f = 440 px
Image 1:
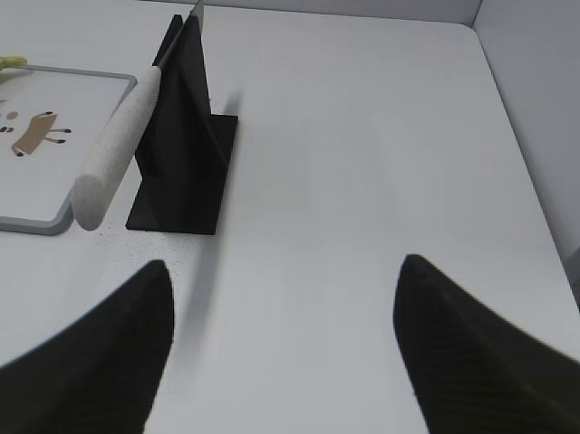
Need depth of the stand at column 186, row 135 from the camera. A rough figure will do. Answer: 38cm
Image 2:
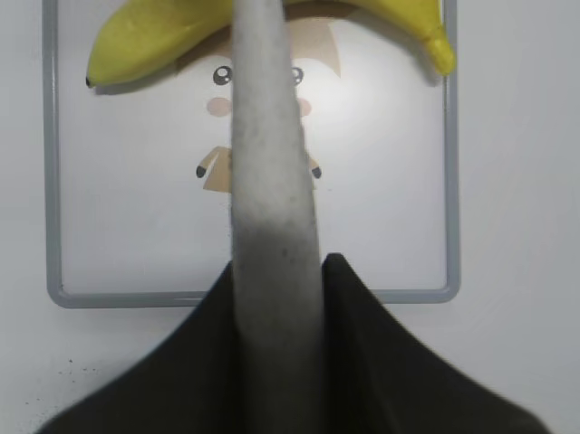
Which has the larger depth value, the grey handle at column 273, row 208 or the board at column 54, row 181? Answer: the board
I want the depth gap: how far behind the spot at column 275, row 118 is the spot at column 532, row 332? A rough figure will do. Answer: 17cm
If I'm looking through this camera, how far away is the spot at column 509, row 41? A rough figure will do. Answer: 25cm
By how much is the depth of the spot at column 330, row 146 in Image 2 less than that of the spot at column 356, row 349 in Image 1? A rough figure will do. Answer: 9cm
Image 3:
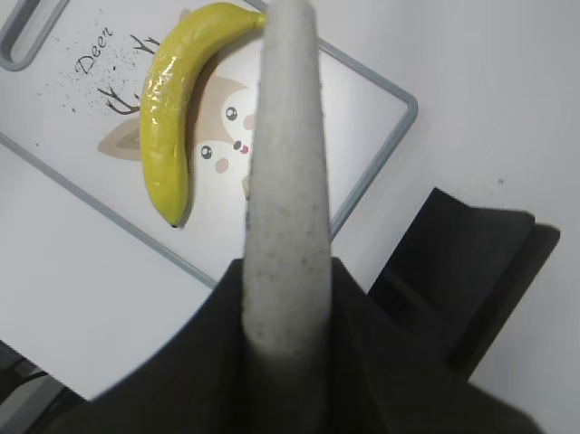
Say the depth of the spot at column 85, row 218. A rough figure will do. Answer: 39cm
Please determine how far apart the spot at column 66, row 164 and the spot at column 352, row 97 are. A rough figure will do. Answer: 25cm
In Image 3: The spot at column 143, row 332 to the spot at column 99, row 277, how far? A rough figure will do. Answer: 6cm
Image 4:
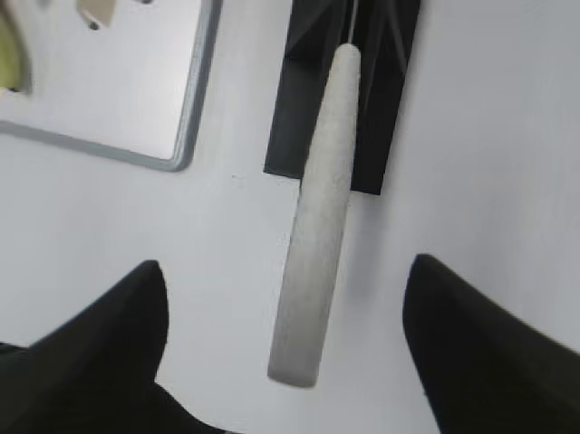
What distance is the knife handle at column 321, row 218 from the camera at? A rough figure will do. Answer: 16cm
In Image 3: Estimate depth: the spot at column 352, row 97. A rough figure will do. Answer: 36cm
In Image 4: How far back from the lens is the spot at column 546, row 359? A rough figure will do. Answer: 7cm
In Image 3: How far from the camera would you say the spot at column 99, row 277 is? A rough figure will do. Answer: 39cm
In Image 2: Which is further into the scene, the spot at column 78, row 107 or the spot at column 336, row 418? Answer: the spot at column 78, row 107
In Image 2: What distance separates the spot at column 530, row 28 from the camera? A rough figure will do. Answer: 25cm
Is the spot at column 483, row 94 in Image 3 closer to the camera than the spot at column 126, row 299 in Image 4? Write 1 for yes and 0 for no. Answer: 0
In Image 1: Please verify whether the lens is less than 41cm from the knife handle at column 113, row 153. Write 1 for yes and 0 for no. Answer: 1
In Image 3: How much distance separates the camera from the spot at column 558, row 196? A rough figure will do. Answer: 35cm
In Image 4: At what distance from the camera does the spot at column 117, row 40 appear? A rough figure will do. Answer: 29cm
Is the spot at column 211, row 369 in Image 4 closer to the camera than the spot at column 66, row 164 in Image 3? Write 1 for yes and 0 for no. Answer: 1
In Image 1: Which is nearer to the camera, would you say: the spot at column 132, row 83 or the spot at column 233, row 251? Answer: the spot at column 233, row 251
